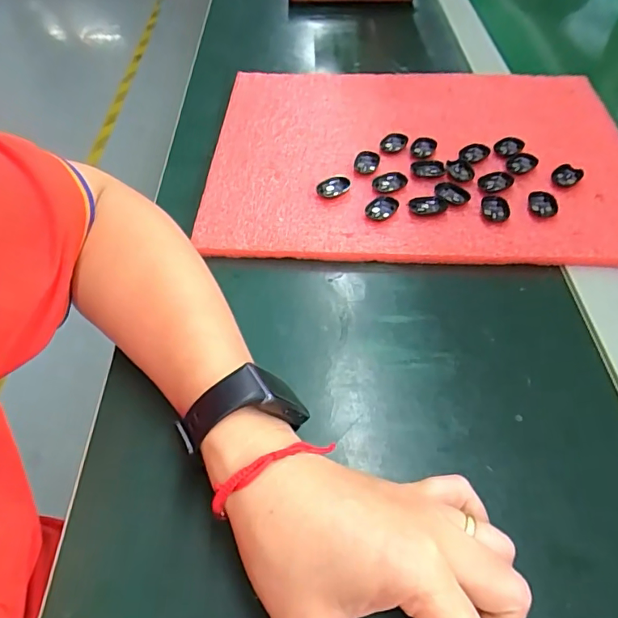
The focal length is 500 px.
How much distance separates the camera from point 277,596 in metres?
0.18

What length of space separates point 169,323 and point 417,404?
14.5 centimetres

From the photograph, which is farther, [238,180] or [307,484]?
[238,180]

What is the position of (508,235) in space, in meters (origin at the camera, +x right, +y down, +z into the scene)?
(0.143, -0.052, 0.360)

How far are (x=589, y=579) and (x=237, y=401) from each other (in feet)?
0.59

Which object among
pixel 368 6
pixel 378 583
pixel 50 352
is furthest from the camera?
pixel 368 6

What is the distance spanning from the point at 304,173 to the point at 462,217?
130 mm

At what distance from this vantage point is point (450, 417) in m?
0.28

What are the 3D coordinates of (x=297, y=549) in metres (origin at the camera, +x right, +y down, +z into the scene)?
(-0.004, 0.089, 0.186)

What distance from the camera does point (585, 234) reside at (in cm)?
36.0

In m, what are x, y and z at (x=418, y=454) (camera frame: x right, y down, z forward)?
(0.059, 0.077, 0.269)

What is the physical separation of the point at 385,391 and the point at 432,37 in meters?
0.55

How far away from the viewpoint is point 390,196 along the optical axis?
0.39m

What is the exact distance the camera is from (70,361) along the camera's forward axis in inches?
21.52

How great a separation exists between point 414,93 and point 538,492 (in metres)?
0.36

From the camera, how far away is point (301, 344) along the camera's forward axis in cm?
31.7

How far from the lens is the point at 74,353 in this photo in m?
0.55

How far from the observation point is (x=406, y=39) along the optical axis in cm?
67.2

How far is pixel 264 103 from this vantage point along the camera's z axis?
1.575 ft

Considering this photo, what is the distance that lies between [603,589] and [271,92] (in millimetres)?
467

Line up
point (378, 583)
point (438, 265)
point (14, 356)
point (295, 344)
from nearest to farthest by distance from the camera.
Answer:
point (378, 583)
point (14, 356)
point (295, 344)
point (438, 265)

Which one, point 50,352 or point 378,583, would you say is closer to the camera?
point 378,583

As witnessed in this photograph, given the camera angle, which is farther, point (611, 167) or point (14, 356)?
point (611, 167)
